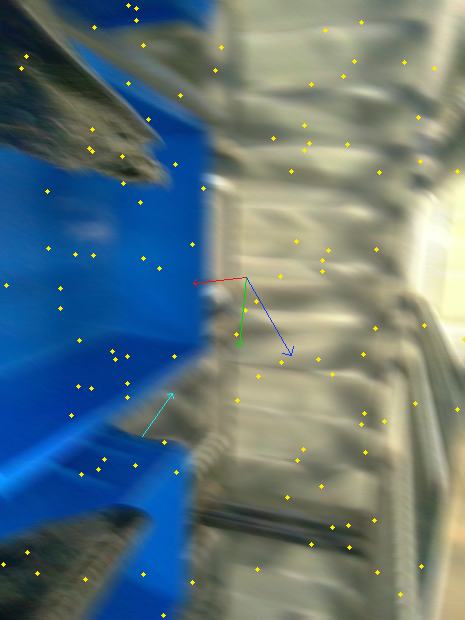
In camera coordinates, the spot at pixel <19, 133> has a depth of 8.0cm.
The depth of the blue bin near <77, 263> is 61.2cm.
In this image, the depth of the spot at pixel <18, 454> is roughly 32.5cm.
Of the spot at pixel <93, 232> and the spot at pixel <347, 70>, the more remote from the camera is the spot at pixel <347, 70>.
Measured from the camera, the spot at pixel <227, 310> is 102.6cm away.
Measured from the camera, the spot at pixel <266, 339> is 101.8cm away.
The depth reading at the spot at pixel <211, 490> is 107.5cm.
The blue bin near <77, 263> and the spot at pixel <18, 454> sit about 35.3cm from each other.
